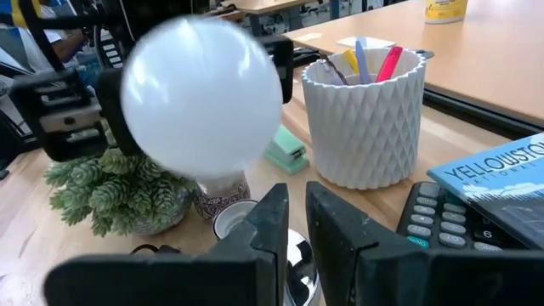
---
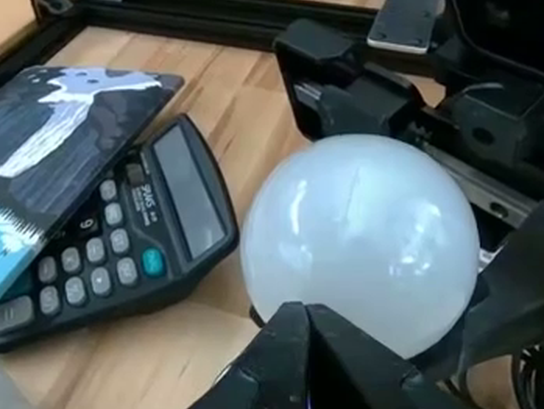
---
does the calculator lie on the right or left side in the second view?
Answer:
Left
